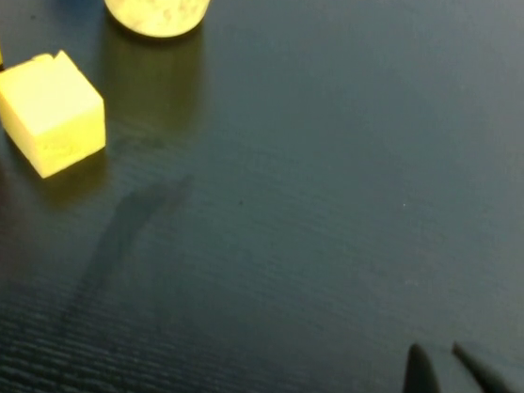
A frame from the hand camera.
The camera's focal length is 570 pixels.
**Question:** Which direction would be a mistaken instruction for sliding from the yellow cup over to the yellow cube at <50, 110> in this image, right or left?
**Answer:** right

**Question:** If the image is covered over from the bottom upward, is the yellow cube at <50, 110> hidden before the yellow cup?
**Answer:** yes

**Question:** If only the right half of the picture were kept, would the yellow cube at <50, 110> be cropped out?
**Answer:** yes

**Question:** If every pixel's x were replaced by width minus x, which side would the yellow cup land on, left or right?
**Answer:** right

